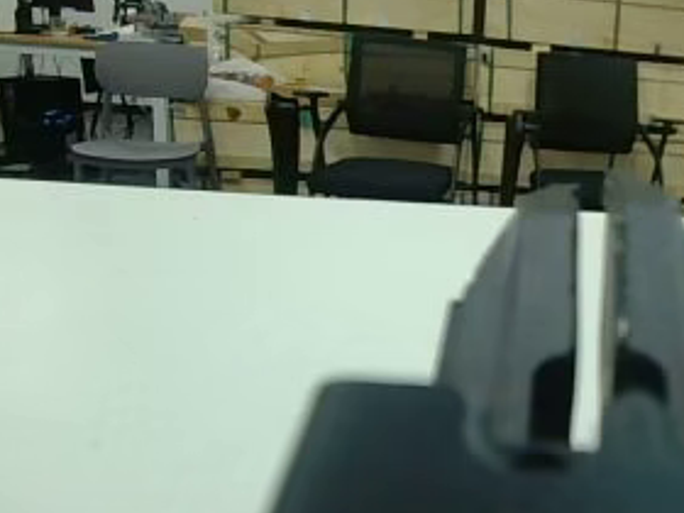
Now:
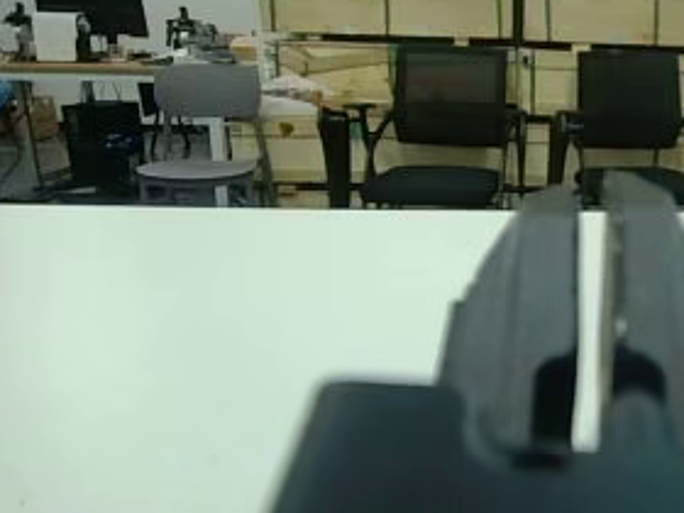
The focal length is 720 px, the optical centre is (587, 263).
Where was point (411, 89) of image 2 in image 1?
[366, 79]
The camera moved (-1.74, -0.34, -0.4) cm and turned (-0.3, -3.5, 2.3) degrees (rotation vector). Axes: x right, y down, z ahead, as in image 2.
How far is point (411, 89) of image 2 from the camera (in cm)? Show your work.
Same point in image 1: (366, 79)
Lens distortion: small
With the camera's turn undone = (366, 79) rotated by (0.3, 3.5, -2.3) degrees = (406, 86)
Disparity in x = 406 - 411 = -5 px, too small to triangulate
Estimated depth ≈ 261.9 cm
